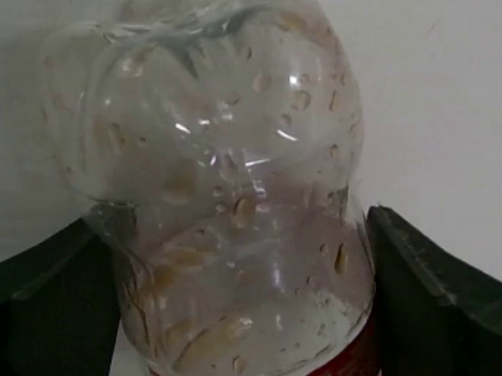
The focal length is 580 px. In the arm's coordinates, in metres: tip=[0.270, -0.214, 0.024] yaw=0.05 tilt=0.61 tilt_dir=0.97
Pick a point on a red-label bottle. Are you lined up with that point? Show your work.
Red-label bottle: pixel (229, 221)
Going straight down, the gripper lands at: (248, 217)
Error right in the picture ≈ -0.016 m
Error up in the picture ≈ 0.020 m
Picture right, in the arm's axes = (cos(yaw), sin(yaw)) = (cos(0.05), sin(0.05)) = (0.999, 0.050)
Picture up, in the arm's axes = (-sin(yaw), cos(yaw)) = (-0.050, 0.999)
Move = error right * picture right + error up * picture up = -0.016 * (0.999, 0.050) + 0.020 * (-0.050, 0.999) = (-0.017, 0.019) m
Target = tip + move = (0.270, -0.214) + (-0.017, 0.019) = (0.253, -0.195) m
Length of the move = sqrt((-0.017)^2 + 0.019^2) = 0.025 m
Lined up (within 0.02 m)? 0.025 >= 0.02, so no
